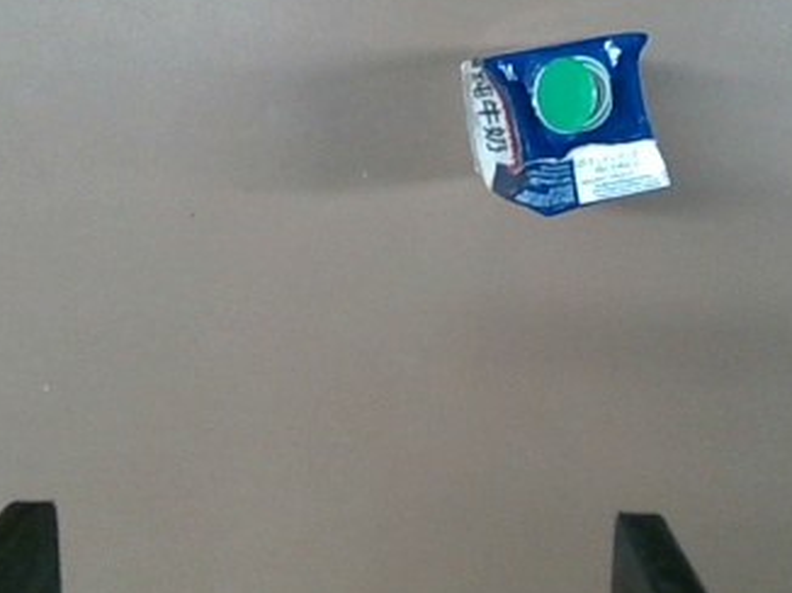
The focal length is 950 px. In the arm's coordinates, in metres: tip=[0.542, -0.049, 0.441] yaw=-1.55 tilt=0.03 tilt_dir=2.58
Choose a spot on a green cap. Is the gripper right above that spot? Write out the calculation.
Green cap: at (569, 86)
Spot straight below the gripper: (392, 226)
Gap right in the image ≈ 0.080 m
Gap up in the image ≈ 0.084 m
Image right, in the arm's axes = (cos(yaw), sin(yaw)) = (cos(-1.55), sin(-1.55)) = (0.021, -1.000)
Image up, in the arm's axes = (-sin(yaw), cos(yaw)) = (1.000, 0.021)
Move = gap right × image right + gap up × image up = 0.080 × (0.021, -1.000) + 0.084 × (1.000, 0.021) = (0.086, -0.078) m
New position = tip + move = (0.542, -0.049) + (0.086, -0.078) = (0.628, -0.127) m
Distance to move = √(0.086² + (-0.078)²) = 0.116 m
Lined up (within 0.02 m)? 0.116 ≥ 0.02, so no
